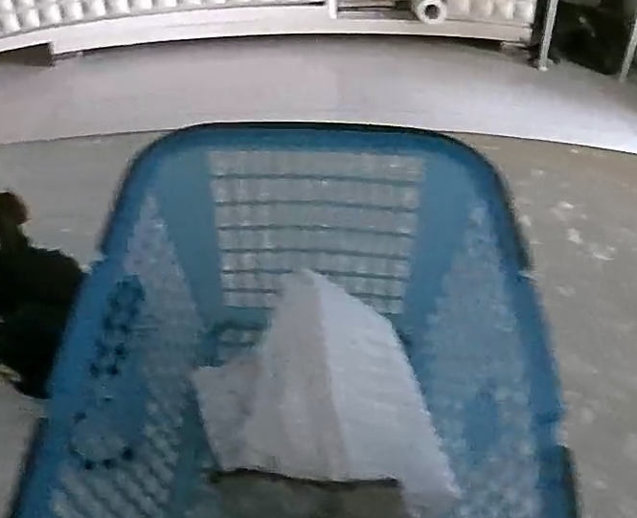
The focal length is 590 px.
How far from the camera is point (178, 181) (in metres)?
0.29

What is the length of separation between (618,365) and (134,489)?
12.02 inches

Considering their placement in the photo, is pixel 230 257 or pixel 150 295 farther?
pixel 230 257

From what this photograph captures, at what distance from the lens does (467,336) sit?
0.27 m

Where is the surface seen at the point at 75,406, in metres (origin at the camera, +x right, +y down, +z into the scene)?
(-0.081, 0.048, 0.179)

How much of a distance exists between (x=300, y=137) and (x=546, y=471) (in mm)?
193

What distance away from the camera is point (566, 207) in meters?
0.45

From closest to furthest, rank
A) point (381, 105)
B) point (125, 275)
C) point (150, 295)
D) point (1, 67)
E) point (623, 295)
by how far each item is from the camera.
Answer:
point (125, 275), point (150, 295), point (623, 295), point (381, 105), point (1, 67)

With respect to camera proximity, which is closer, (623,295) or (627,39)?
(623,295)

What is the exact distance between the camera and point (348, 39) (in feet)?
5.17

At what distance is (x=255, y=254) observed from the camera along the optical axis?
13.31 inches

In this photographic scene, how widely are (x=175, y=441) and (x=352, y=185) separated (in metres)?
0.16

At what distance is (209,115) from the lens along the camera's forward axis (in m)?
1.30

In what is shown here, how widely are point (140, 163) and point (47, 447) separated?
14.6 cm

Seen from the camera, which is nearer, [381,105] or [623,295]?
[623,295]

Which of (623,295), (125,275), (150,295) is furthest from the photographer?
(623,295)

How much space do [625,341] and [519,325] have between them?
0.20 m

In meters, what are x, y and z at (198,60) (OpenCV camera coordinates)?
(-0.297, -0.536, 1.486)

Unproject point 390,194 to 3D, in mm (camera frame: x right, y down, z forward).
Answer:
(39, -35, 313)

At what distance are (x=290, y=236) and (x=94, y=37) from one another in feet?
4.64

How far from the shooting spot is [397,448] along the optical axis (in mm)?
230

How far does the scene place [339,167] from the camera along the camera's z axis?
303 millimetres

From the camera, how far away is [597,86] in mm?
1501
